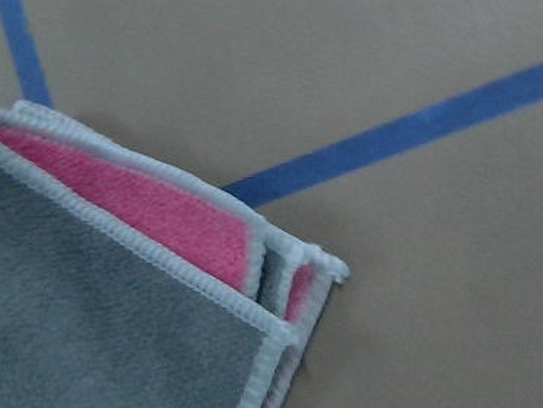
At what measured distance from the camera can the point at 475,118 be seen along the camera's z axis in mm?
195

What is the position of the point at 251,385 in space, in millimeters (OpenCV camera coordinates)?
(-5, 52, 200)

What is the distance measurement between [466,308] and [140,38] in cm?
14.0

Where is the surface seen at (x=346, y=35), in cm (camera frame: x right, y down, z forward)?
(2.4, -5.3, 20.8)

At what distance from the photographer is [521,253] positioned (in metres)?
0.19

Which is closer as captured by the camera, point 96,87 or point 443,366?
point 443,366

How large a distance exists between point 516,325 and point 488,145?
0.05 m

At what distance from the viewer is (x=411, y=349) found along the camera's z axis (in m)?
0.20

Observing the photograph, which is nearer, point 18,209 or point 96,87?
point 18,209

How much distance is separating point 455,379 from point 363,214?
0.06 meters

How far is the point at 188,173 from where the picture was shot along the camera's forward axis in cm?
21.1

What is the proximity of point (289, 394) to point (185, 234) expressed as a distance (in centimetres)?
5.9

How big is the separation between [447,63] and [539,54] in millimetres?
27

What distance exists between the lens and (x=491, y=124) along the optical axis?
19.3 centimetres

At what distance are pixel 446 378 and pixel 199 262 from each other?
0.08 m

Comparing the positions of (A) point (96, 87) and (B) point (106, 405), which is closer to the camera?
(B) point (106, 405)

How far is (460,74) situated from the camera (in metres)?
0.20

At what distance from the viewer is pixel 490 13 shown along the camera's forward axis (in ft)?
0.64

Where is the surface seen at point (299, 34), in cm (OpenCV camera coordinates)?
(0.9, -5.5, 21.3)

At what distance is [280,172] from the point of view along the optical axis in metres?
0.21

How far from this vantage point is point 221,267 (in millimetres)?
203
